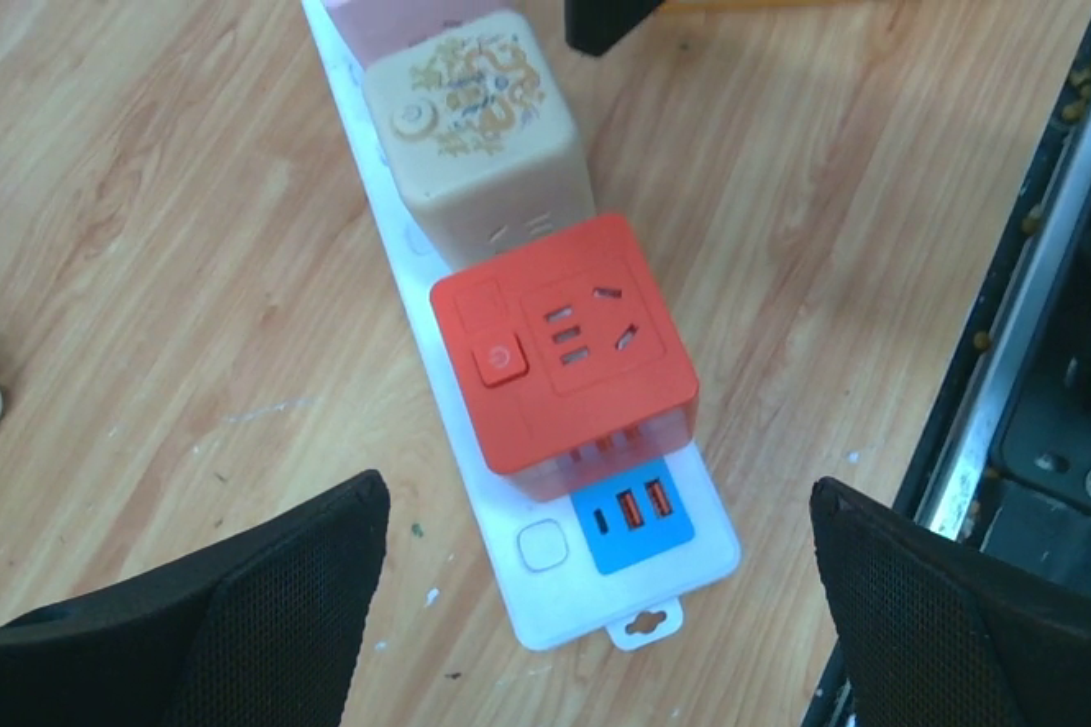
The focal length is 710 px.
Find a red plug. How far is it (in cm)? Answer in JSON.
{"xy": [560, 335], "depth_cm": 18.9}
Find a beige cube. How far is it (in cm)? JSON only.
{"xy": [468, 107], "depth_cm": 20.9}
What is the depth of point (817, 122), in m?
0.294
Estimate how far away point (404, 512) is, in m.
0.274
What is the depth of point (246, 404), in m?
0.293
